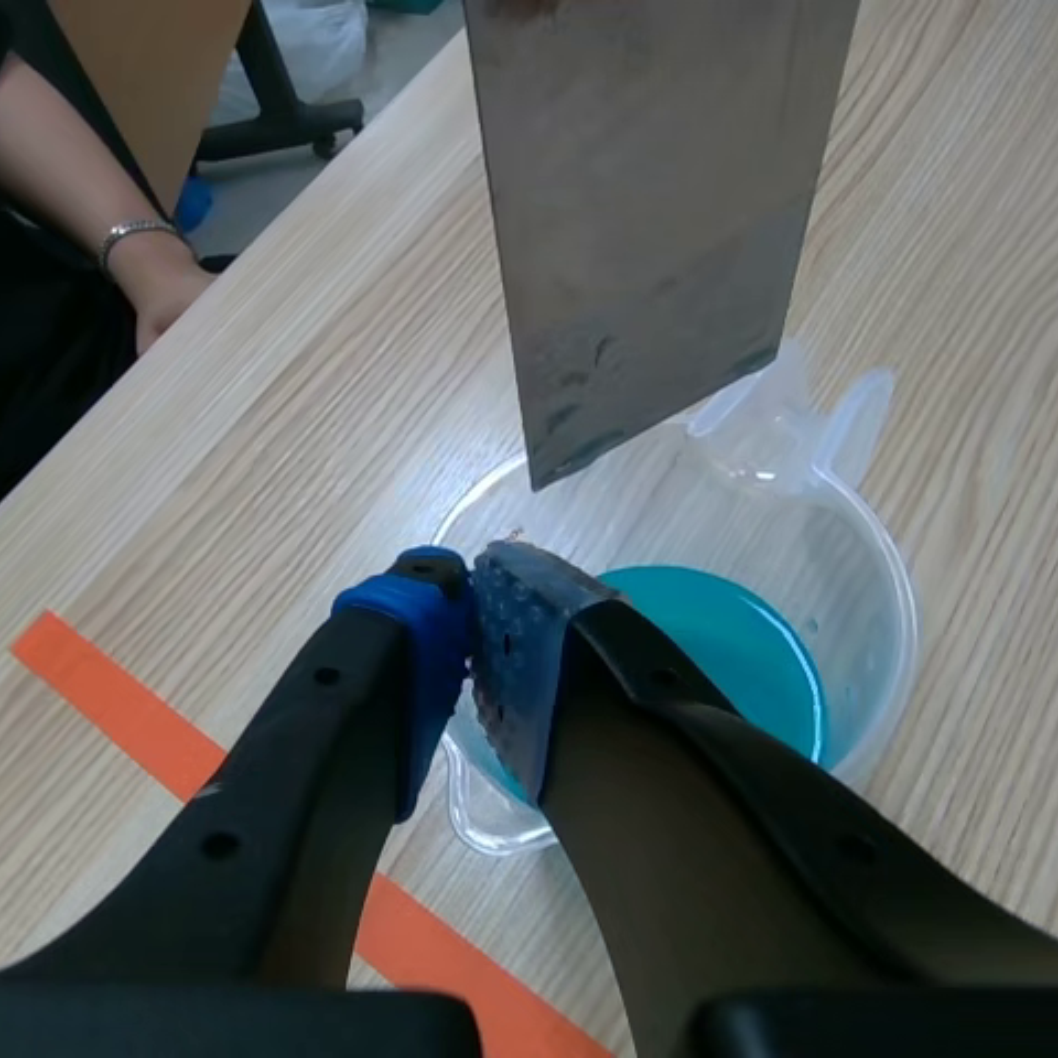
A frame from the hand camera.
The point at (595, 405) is 146 mm above the table.
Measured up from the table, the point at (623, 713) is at 156 mm.
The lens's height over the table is 242 mm.
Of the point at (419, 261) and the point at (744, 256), the point at (419, 261) is lower.
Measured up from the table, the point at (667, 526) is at 47 mm.
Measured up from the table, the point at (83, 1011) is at 199 mm.
